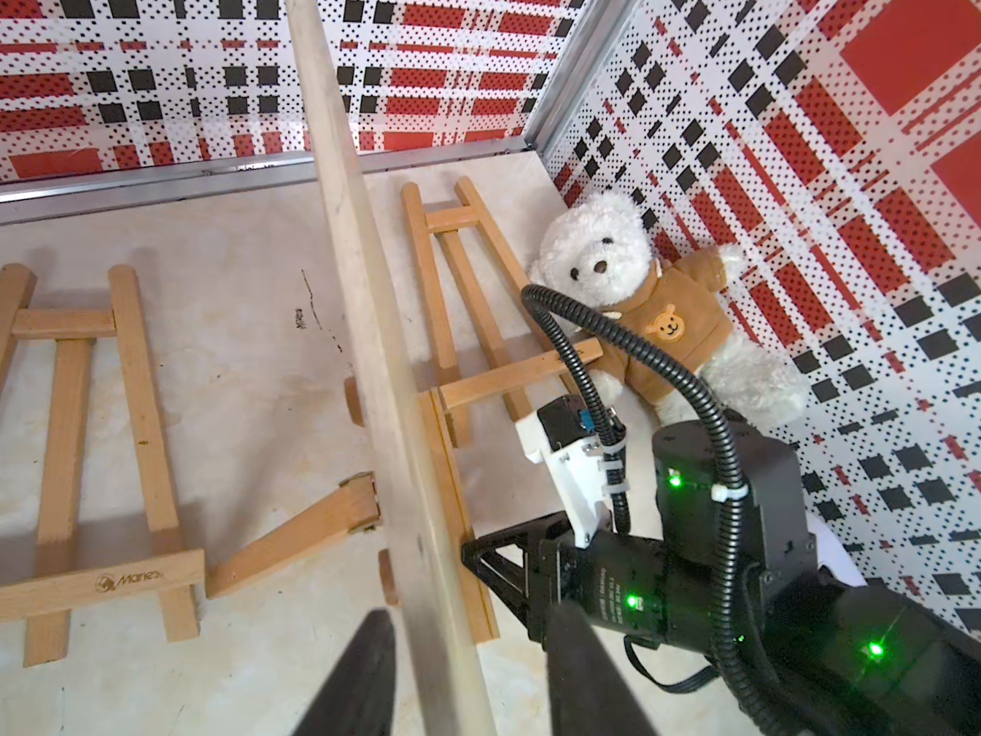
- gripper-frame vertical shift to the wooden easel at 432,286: down by 80 mm
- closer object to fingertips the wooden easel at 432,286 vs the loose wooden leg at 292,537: the loose wooden leg
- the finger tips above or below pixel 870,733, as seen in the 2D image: above
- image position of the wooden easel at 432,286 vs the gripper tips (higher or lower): higher
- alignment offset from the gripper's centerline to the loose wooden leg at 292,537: left by 122 mm, down by 169 mm
